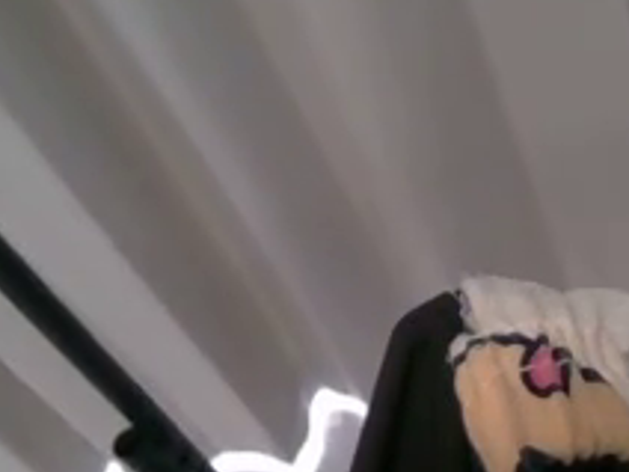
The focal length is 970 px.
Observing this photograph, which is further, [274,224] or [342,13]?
[274,224]

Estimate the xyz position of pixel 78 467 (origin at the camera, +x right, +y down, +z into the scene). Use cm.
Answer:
(-35.1, 34.9, 144.5)

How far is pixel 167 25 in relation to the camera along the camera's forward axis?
0.953 metres

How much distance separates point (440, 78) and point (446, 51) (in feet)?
0.104

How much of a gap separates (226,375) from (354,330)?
0.589 ft

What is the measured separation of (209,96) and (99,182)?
16.4cm

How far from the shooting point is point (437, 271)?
3.873 feet

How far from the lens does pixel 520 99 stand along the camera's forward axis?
3.326 ft

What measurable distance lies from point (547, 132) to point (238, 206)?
351 millimetres

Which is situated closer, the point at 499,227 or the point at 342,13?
the point at 342,13

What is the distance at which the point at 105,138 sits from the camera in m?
1.055

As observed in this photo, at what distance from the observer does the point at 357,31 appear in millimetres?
952

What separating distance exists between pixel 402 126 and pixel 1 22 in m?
0.400

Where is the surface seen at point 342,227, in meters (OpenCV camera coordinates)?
(0.035, -0.008, 1.142)

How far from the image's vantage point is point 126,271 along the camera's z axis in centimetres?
113.6

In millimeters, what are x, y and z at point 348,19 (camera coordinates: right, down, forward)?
(34, -202, 945)

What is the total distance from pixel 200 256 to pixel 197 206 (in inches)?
3.13

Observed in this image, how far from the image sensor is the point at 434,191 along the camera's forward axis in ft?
3.596

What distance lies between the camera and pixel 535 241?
115.8 cm

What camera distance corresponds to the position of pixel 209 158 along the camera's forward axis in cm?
106.8
